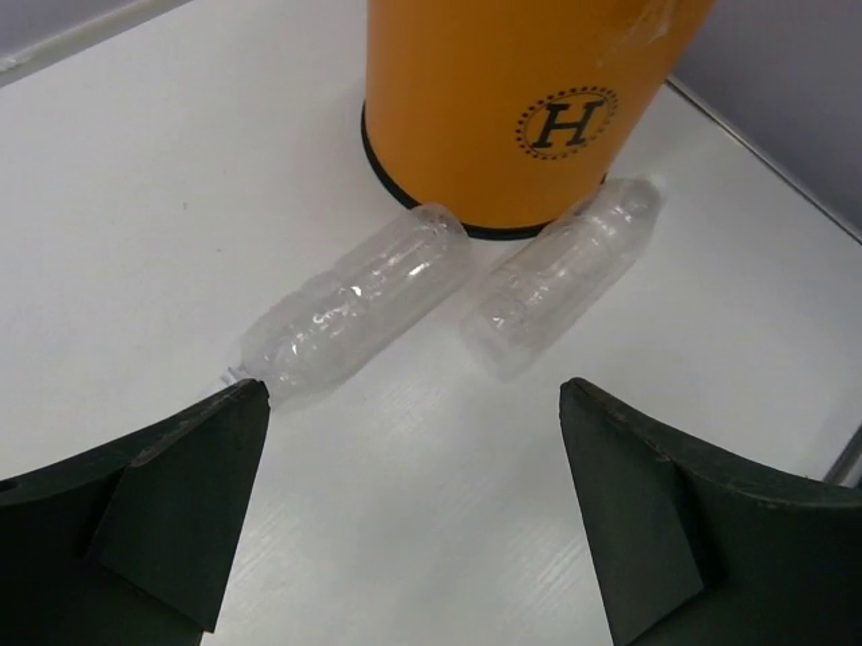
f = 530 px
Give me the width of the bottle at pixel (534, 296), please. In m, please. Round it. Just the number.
0.07

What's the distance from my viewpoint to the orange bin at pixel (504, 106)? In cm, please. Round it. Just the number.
32

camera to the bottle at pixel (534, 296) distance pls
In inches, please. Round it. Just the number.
17

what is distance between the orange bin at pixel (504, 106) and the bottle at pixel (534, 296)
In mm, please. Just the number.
161

